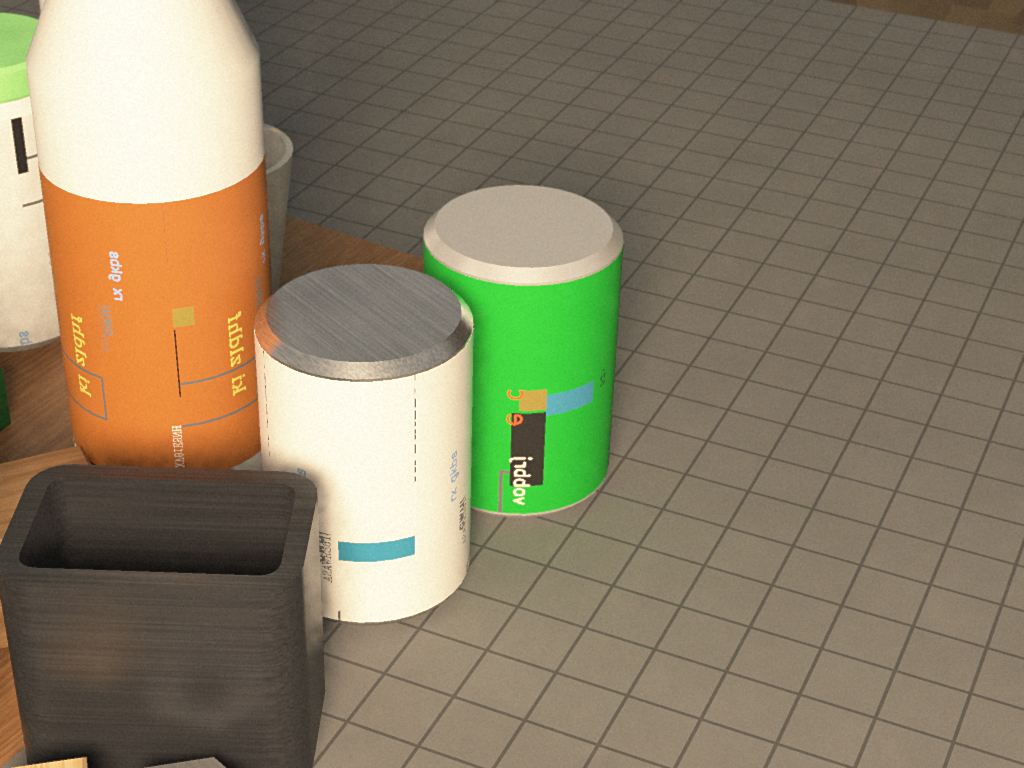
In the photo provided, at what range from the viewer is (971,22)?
3.310 m

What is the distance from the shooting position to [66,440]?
72.9 cm

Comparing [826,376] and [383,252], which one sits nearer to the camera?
[826,376]

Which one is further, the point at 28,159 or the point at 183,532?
the point at 28,159

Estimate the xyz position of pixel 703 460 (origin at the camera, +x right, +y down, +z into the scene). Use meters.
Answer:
(0.078, 0.031, 0.730)

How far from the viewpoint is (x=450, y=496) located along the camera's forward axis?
2.038 feet

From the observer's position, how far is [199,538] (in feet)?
1.906

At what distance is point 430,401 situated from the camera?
1.940 feet

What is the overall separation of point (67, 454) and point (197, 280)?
90 mm

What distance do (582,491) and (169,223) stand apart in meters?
0.200

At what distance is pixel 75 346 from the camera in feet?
2.043

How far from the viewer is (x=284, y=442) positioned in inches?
23.71

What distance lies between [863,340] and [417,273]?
0.877ft

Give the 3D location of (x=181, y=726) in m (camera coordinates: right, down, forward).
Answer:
(-0.102, 0.106, 0.553)

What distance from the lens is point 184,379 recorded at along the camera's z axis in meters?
0.619

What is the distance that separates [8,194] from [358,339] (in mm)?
227

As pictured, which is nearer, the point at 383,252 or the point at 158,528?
the point at 158,528
